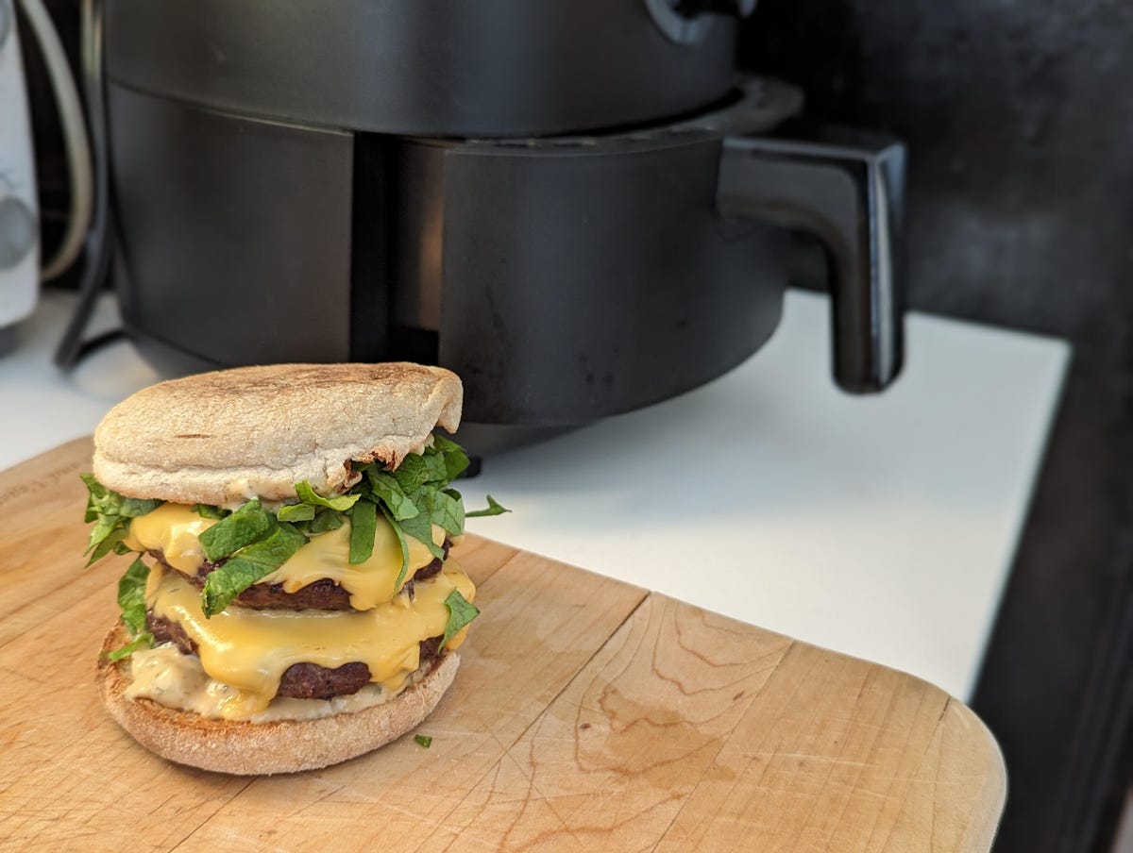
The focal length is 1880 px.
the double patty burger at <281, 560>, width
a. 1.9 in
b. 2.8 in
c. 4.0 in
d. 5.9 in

c.

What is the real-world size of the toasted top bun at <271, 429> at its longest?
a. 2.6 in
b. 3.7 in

b.

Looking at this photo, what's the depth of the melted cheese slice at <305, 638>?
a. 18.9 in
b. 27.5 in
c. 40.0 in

a.

